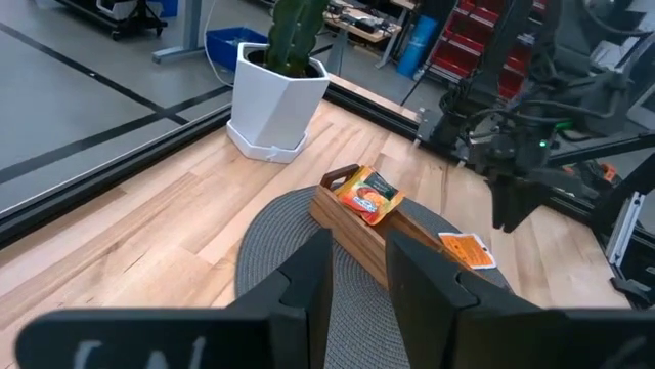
Give your best guess for how wide the orange sachet seen at (366, 194) is. Measure in cm.

6.5

Let me check the distance from the orange sachet seen at (366, 194) to the wooden tray seen at (360, 237). Measure in cm.

5.7

